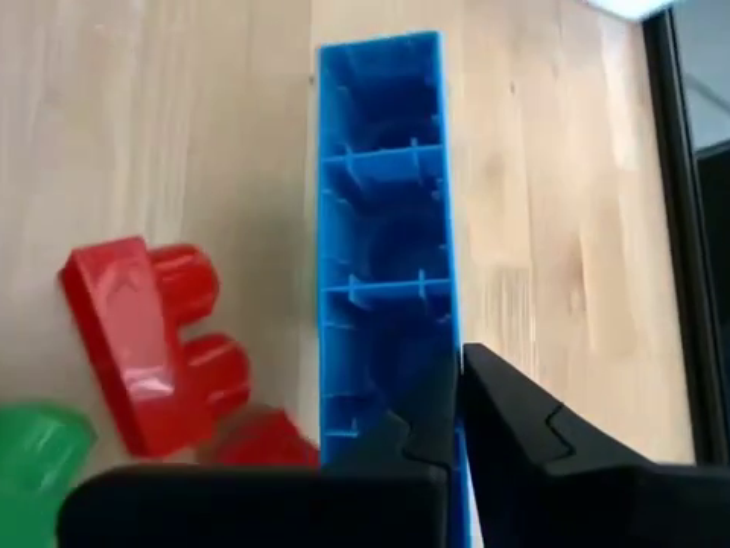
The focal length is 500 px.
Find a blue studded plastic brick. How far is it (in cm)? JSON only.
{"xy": [400, 207], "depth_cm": 14.0}
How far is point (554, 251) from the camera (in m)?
0.30
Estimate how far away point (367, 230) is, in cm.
13.9
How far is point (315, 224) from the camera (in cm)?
21.1
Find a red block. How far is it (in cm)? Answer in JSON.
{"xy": [140, 291], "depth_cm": 14.1}
